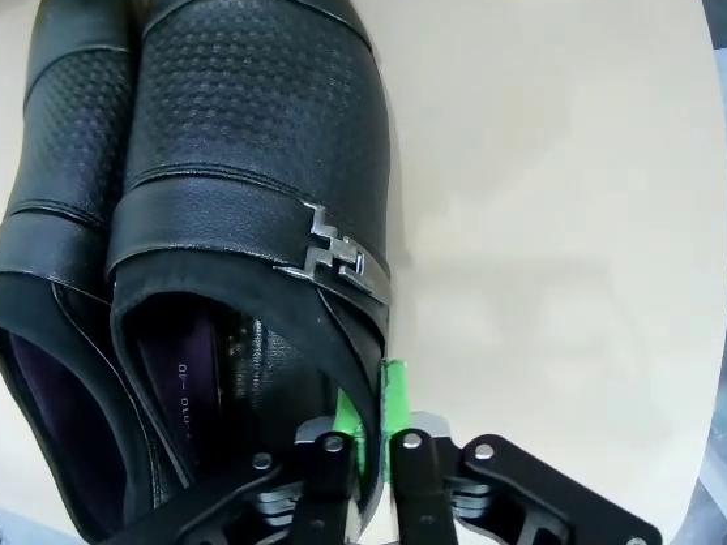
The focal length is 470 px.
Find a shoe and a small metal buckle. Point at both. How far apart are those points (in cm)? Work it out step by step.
Shoe: pixel (247, 265), depth ≈ 10.7 cm
Small metal buckle: pixel (359, 267), depth ≈ 12.6 cm
Offset in the image plane ≈ 2.7 cm
Depth offset = 12.6 - 10.7 = 1.9 cm
Total distance = √(offset in the image plane² + depth offset²) = √(2.7² + 1.9²) = 3.3 cm
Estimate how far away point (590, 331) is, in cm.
18.5
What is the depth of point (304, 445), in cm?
10.3
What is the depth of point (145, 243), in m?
0.11
